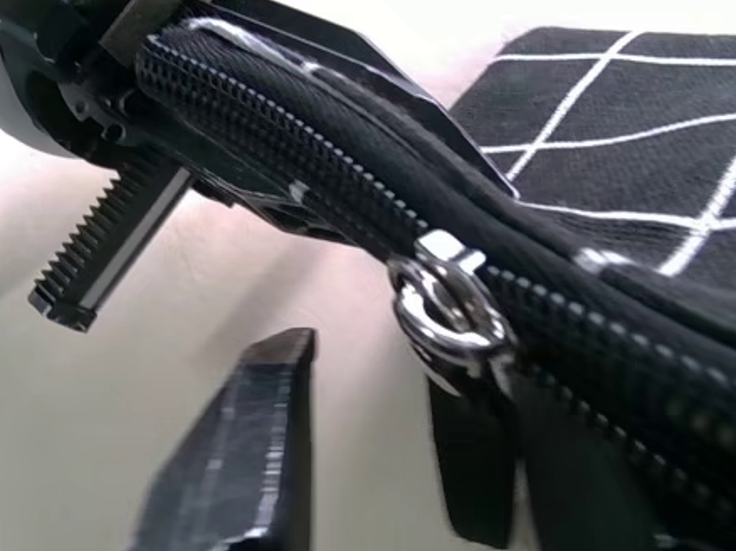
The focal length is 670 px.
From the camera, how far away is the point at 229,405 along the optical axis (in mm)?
73

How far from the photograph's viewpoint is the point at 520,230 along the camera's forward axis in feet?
0.229

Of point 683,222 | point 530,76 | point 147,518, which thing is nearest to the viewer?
point 147,518

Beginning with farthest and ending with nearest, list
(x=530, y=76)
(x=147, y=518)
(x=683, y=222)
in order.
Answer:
(x=530, y=76) > (x=683, y=222) > (x=147, y=518)

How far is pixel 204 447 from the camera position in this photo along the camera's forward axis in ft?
0.218

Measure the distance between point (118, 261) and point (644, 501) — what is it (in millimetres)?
106

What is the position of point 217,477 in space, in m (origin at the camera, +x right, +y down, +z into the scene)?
(-0.014, 0.019, 0.063)

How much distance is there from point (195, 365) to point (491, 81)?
103 mm

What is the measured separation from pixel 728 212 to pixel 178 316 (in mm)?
140

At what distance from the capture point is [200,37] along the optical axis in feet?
0.312

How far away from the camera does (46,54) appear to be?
109 mm

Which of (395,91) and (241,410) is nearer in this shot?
(241,410)

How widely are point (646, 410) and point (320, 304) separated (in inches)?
4.20

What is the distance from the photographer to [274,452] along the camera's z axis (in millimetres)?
66

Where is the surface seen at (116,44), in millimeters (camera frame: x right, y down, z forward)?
(-43, -40, 113)

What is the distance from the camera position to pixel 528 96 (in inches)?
5.80

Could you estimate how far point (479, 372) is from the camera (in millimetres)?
70

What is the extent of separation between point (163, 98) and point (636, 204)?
74 mm

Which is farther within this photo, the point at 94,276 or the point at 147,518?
the point at 94,276

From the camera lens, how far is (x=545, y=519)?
3.52 inches

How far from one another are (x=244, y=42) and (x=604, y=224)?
0.201ft

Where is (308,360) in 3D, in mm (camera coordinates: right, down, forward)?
(-8, 12, 90)

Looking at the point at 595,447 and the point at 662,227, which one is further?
the point at 662,227
